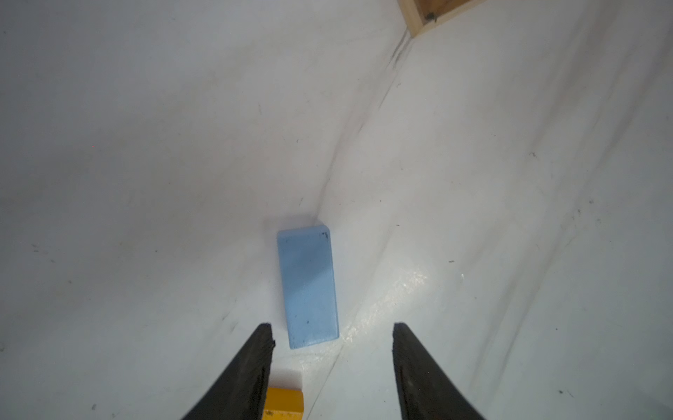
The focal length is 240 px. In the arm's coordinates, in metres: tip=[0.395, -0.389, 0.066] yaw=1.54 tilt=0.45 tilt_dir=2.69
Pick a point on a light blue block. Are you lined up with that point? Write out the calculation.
Light blue block: at (308, 287)
Going straight down, the gripper lands at: (321, 298)
Gap right in the picture ≈ -0.007 m
Gap up in the picture ≈ 0.006 m
Picture right, in the arm's axes = (cos(yaw), sin(yaw)) = (cos(1.54), sin(1.54)) = (0.031, 1.000)
Picture up, in the arm's axes = (-sin(yaw), cos(yaw)) = (-1.000, 0.031)
Move = gap right × picture right + gap up × picture up = -0.007 × (0.031, 1.000) + 0.006 × (-1.000, 0.031) = (-0.006, -0.007) m
New position = tip + move = (0.395, -0.389) + (-0.006, -0.007) = (0.389, -0.396) m
Distance to move = √((-0.006)² + (-0.007)²) = 0.009 m
Lined up (within 0.02 m)? 0.009 < 0.02, so yes
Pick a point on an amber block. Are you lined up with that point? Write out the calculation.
Amber block: at (283, 403)
Going straight down, the gripper lands at: (321, 298)
Gap right in the picture ≈ -0.021 m
Gap up in the picture ≈ -0.060 m
Picture right, in the arm's axes = (cos(yaw), sin(yaw)) = (cos(1.54), sin(1.54)) = (0.031, 1.000)
Picture up, in the arm's axes = (-sin(yaw), cos(yaw)) = (-1.000, 0.031)
Move = gap right × picture right + gap up × picture up = -0.021 × (0.031, 1.000) + (-0.060) × (-1.000, 0.031) = (0.059, -0.023) m
New position = tip + move = (0.395, -0.389) + (0.059, -0.023) = (0.454, -0.412) m
Distance to move = √(0.059² + (-0.023)²) = 0.063 m
Lined up (within 0.02 m)? 0.063 ≥ 0.02, so no
